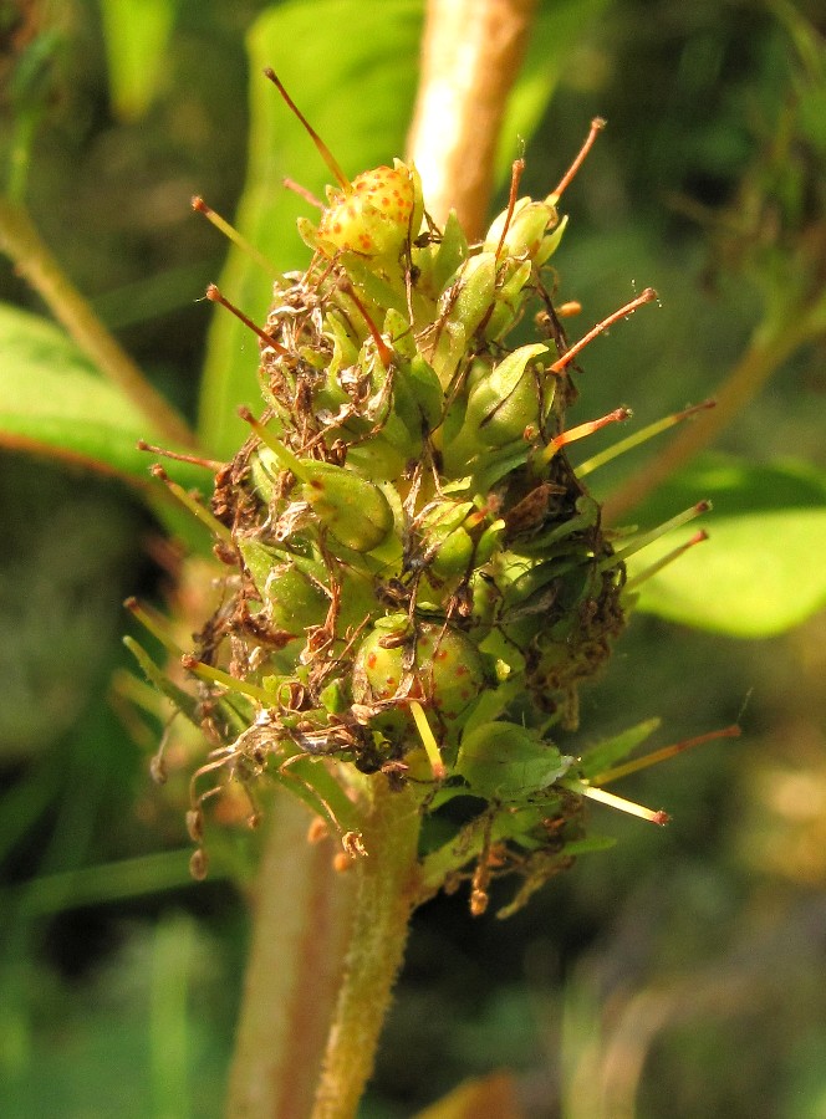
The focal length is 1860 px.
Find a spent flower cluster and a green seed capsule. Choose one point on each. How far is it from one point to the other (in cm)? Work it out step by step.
Spent flower cluster: pixel (413, 546), depth ≈ 4.9 cm
Green seed capsule: pixel (431, 668), depth ≈ 4.8 cm
Offset in the image plane ≈ 0.3 cm
Depth offset = 4.9 − 4.8 = 0.1 cm
Straight-line distance = √(offset in the image plane² + depth offset²) = √(0.3² + 0.1²) = 0.3 cm
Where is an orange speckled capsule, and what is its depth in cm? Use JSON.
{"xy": [372, 213], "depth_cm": 5.1}
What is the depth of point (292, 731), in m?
0.05
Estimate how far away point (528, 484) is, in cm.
5.0
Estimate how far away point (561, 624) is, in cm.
5.0
